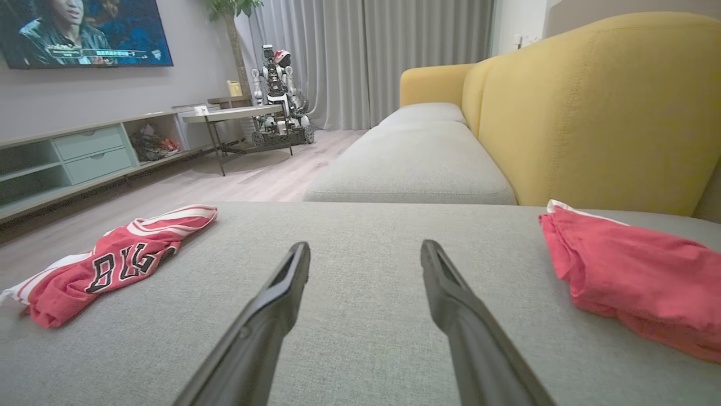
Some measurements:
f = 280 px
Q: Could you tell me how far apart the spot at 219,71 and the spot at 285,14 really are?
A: 1.16 m
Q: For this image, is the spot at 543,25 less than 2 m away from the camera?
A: yep
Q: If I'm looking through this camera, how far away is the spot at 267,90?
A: 2.80 m
